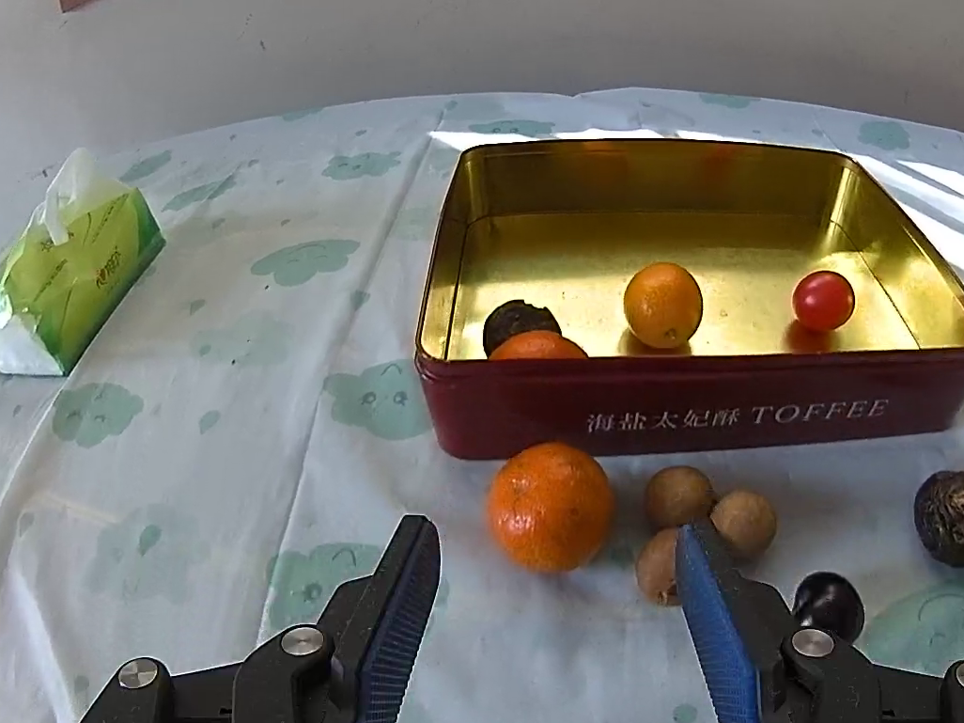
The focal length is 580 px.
**Question:** If the wrist turned the camera toward the green tissue pack, would it be turning right or left?
**Answer:** Left.

**Question:** To drag the small red tomato @ (x=825, y=296) away from the smoother orange @ (x=549, y=508), should I pull it rightward in the picture?
**Answer:** Yes.

**Question:** Suppose a cable pulls the smoother orange @ (x=549, y=508) and the small red tomato @ (x=825, y=296) toward the lens at the same speed. Does the small red tomato @ (x=825, y=296) arrive first?
**Answer:** No.

**Question:** If a tool sweeps the dark wrinkled fruit @ (x=956, y=512) leftward in the camera image, does the dark wrinkled fruit @ (x=956, y=512) get closer to the green tissue pack?
**Answer:** Yes.

**Question:** A crop window is centered on the smoother orange @ (x=549, y=508). To re-center it on the dark wrinkled fruit @ (x=956, y=512), which way should it slide, right or left?
**Answer:** Right.

**Question:** Suppose a leash fixed at the camera lets a toy go as far as the green tissue pack at most. Could the toy get to the smoother orange @ (x=549, y=508)?
**Answer:** Yes.

